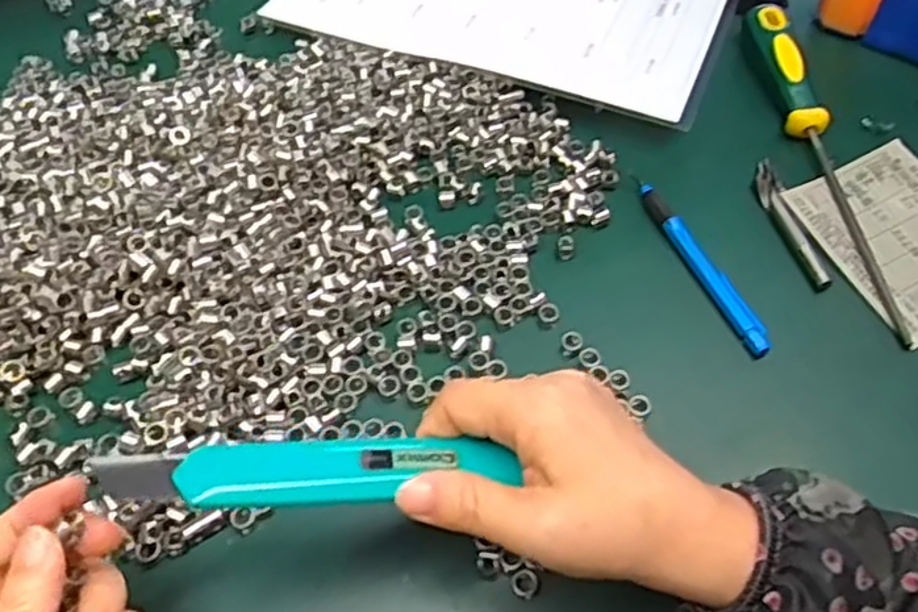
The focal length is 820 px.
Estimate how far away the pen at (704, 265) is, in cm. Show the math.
Edge pixels: (642, 183), (768, 354)
Real size parallel to the image plane ≈ 11.4 cm
Apparent size = √((768 − 642)² + (354 − 183)²) = 212 px
Distance = focal length × real size ÷ apparent size = 820 × 11.4 ÷ 212 = 44.1 cm
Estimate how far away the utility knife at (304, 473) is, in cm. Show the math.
Edge pixels: (93, 481), (520, 465)
Real size parallel to the image plane ≈ 15.2 cm
Apparent size = √((520 − 93)² + (481 − 465)²) = 427 px
Distance = focal length × real size ÷ apparent size = 820 × 15.2 ÷ 427 = 29.2 cm
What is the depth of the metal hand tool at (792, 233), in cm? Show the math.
Edge pixels: (756, 166), (823, 290)
Real size parallel to the image plane ≈ 7.9 cm
Apparent size = √((823 − 756)² + (290 − 166)²) = 141 px
Distance = focal length × real size ÷ apparent size = 820 × 7.9 ÷ 141 = 45.9 cm
